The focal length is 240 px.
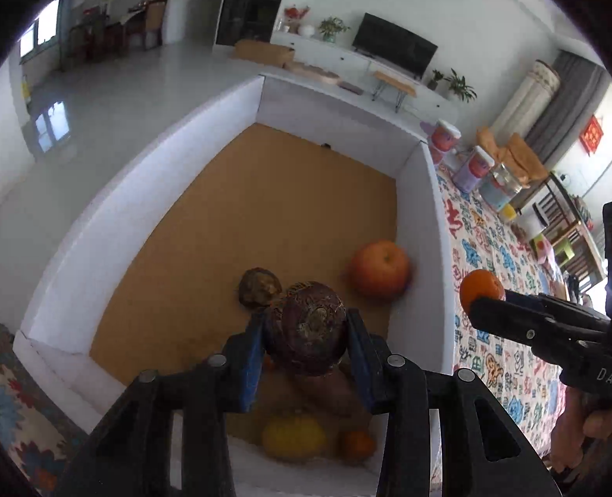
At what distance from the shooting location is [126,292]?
193 mm

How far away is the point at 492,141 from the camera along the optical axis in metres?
1.568

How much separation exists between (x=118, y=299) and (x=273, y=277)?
167mm

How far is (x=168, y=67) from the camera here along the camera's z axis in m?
1.711

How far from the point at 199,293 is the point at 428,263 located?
0.234 m

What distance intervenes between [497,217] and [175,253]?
2.487ft

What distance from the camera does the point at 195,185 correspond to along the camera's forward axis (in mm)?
286

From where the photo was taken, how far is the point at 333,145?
0.402 metres

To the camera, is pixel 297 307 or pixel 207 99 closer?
pixel 297 307

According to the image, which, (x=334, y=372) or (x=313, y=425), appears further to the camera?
(x=334, y=372)

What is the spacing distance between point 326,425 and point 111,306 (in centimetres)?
24.3

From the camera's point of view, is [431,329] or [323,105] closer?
[431,329]

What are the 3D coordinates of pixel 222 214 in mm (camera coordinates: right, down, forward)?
(-100, -41, 275)

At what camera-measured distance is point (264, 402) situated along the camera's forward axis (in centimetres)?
18.2

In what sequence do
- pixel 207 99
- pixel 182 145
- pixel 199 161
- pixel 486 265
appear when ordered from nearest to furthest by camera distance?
pixel 182 145
pixel 199 161
pixel 486 265
pixel 207 99

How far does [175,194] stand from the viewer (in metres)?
0.259

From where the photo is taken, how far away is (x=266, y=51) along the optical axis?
1.916 metres

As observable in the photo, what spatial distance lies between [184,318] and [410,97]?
292.6cm

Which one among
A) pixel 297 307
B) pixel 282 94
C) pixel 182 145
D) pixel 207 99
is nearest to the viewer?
pixel 297 307

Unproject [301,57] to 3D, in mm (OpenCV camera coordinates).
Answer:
(-47, -2200, 2135)

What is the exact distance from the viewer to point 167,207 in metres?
0.250

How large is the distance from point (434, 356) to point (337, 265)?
0.155 metres

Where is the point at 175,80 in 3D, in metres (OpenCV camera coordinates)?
(-1.172, -1.534, 1.549)
